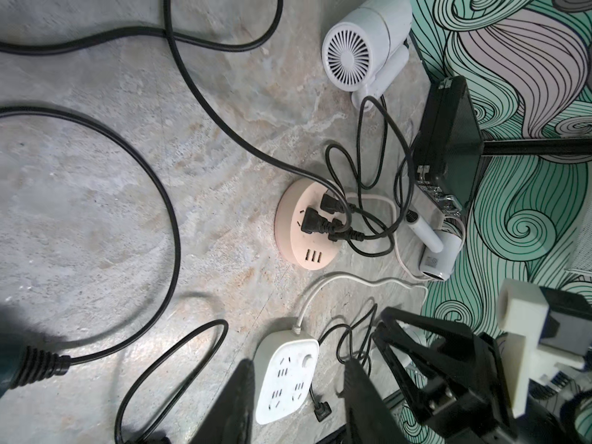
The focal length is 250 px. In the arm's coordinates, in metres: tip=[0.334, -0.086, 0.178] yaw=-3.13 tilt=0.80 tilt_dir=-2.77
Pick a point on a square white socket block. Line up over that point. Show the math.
Square white socket block: at (287, 352)
Where the gripper would land: (161, 257)
Error right in the picture: about 0.120 m
Error up in the picture: about -0.136 m
Picture right, in the arm's axes = (cos(yaw), sin(yaw)) = (cos(-3.13), sin(-3.13)) = (-1.000, -0.012)
Picture up, in the arm's axes = (-sin(yaw), cos(yaw)) = (0.012, -1.000)
Move = error right * picture right + error up * picture up = 0.120 * (-1.000, -0.012) + (-0.136) * (0.012, -1.000) = (-0.122, 0.135) m
New position = tip + move = (0.334, -0.086) + (-0.122, 0.135) = (0.212, 0.049) m
Length of the move = sqrt((-0.122)^2 + 0.135^2) = 0.182 m
Lined up already (within 0.02 m)? 0.182 >= 0.02, so no
